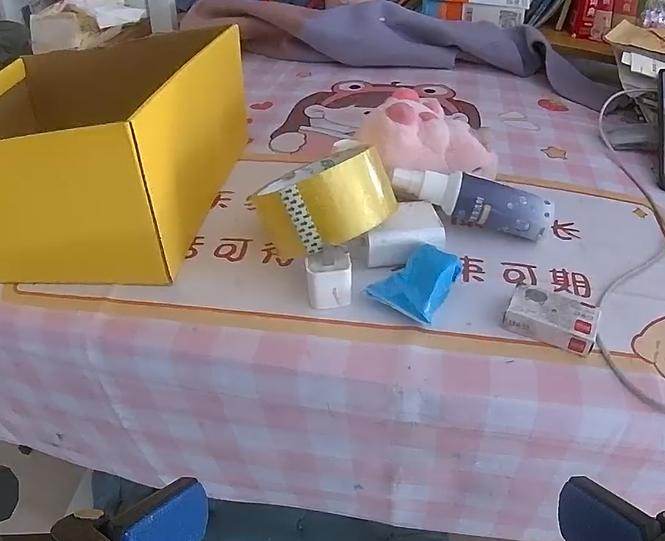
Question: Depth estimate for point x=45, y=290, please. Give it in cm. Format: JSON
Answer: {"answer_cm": 35.9}

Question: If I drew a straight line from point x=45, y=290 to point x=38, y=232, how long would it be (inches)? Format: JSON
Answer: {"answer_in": 1.9}

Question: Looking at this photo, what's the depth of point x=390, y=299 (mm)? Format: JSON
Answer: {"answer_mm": 320}

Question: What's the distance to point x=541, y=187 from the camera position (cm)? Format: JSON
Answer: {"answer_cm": 44.2}

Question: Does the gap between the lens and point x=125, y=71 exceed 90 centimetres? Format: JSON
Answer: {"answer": false}

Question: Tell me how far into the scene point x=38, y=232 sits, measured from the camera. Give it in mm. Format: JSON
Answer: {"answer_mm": 335}

